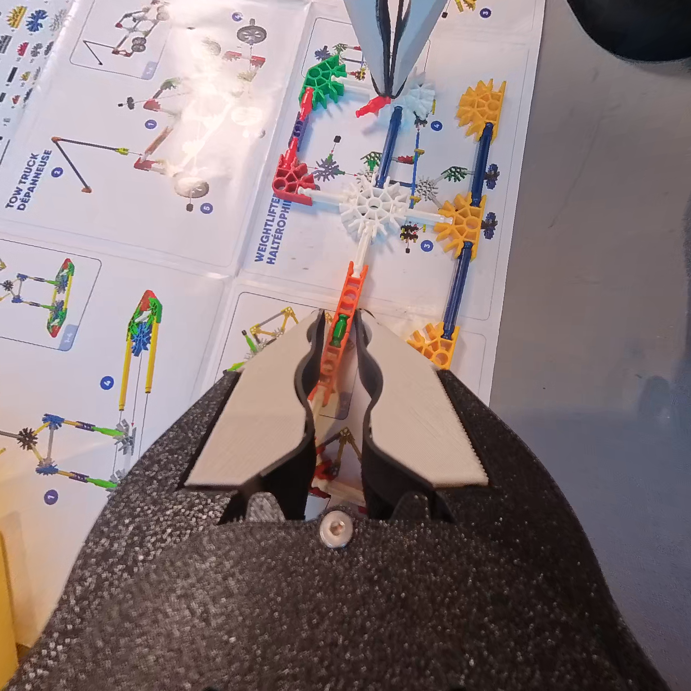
Question: Find the distance between the smaller white hub @ (420, 97) and the camera. [cm]
Answer: 17.3

Question: Estimate how far from the lens the white ribbed plastic rod @ (362, 250) is. [cm]
Answer: 15.5

Question: Tell me if the white snowflake-shaped plastic hub @ (374, 205) is beyond 11 cm from the camera.
Answer: Yes

Question: Give the depth of the red corner connector @ (289, 183) relative to the camera. [cm]
Answer: 16.1

